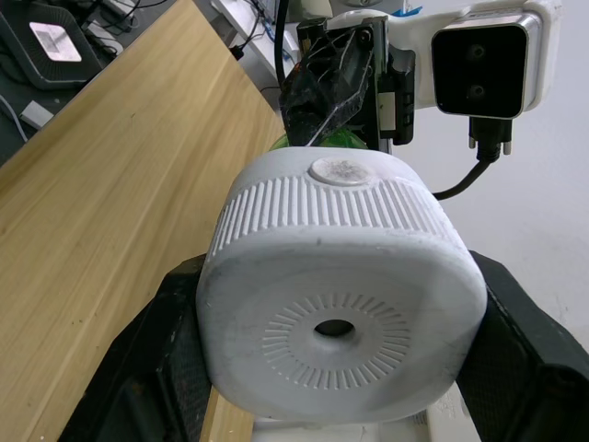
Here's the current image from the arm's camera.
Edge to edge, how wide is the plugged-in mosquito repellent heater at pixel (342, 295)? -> Approx. 53 millimetres
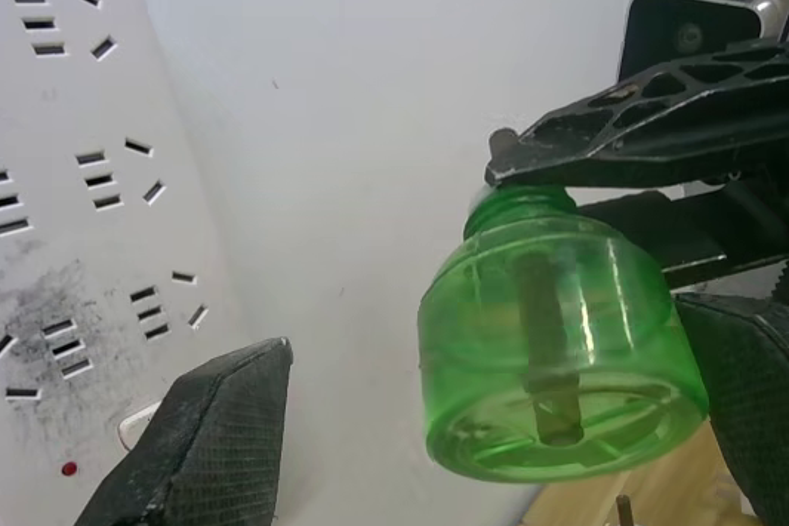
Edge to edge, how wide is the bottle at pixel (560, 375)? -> Approx. 42 millimetres
